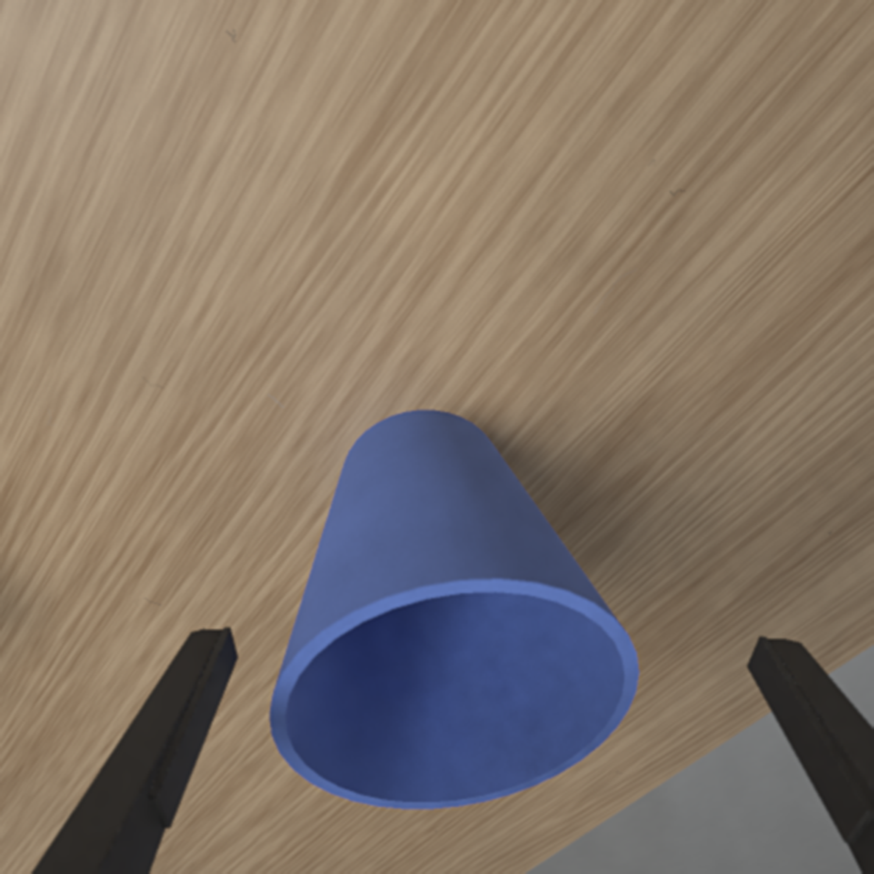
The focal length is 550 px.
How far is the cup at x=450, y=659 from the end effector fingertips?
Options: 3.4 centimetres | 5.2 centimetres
5.2 centimetres
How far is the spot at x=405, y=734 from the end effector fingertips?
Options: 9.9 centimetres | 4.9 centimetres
4.9 centimetres
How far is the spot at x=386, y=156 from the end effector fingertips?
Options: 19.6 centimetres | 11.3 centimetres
11.3 centimetres
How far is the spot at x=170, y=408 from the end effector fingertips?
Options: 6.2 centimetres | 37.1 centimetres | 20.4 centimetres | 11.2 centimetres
11.2 centimetres
